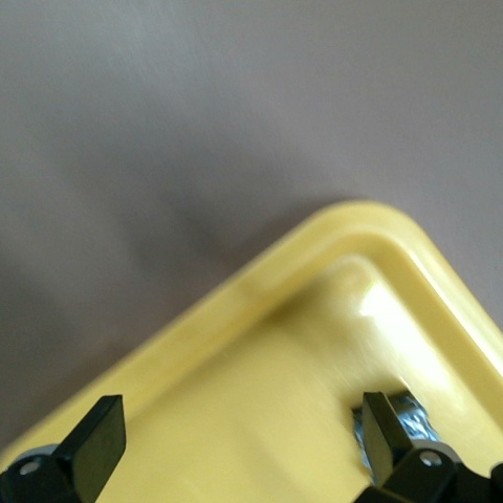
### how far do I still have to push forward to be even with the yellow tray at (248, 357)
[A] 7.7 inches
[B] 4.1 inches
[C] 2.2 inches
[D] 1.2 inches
C

